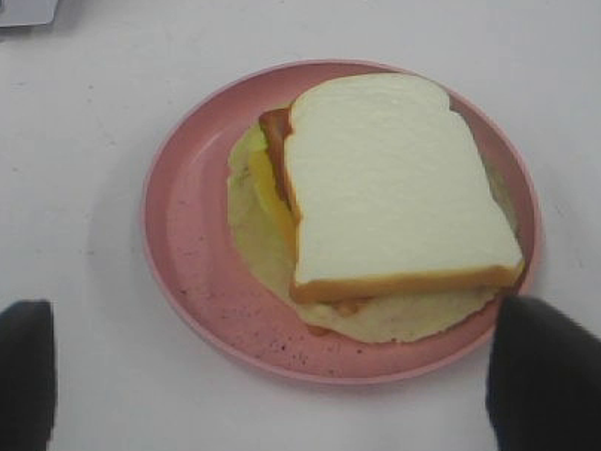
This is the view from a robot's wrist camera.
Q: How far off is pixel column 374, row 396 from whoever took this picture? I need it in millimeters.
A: Approximately 370 millimeters.
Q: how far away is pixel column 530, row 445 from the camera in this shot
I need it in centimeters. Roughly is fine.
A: 11 centimeters or so.
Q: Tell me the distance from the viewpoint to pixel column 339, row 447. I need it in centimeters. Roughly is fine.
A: Pixel column 339, row 447 sits about 36 centimeters away.
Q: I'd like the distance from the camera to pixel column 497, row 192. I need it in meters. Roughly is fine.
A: Roughly 0.41 meters.
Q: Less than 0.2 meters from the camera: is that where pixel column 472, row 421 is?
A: No
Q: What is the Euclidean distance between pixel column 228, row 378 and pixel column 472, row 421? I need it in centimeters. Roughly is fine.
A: 12 centimeters
